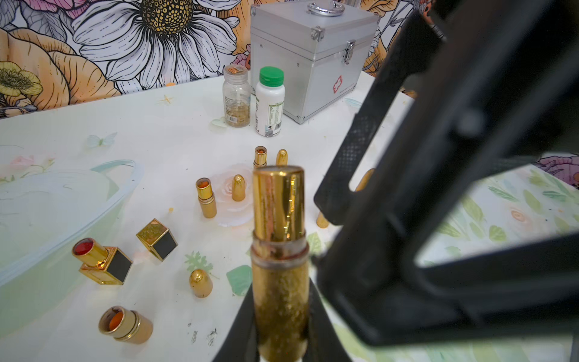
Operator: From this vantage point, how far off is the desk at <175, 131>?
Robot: 14.9 inches
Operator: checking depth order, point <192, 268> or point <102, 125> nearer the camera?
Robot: point <192, 268>
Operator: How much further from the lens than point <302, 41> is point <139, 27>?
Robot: 2.7 inches
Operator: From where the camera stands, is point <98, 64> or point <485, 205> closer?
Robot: point <485, 205>
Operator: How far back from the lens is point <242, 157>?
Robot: 14.0 inches
